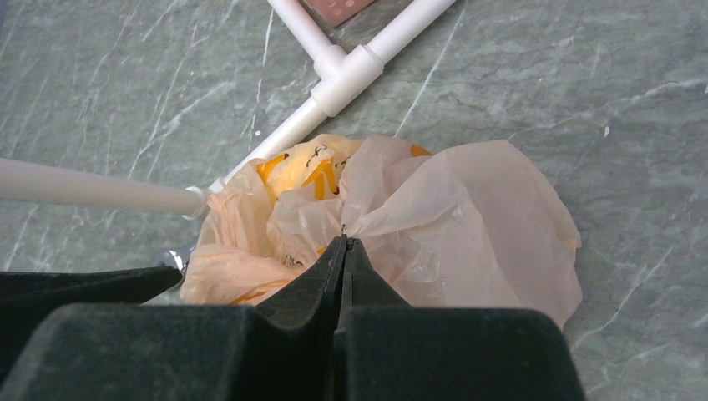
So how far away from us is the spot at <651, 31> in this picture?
286 mm
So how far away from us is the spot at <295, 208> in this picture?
226 mm
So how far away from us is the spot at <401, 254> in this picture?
195 mm
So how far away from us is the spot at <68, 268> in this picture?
475 mm
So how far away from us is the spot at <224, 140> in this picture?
411 mm
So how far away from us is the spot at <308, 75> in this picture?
383 mm
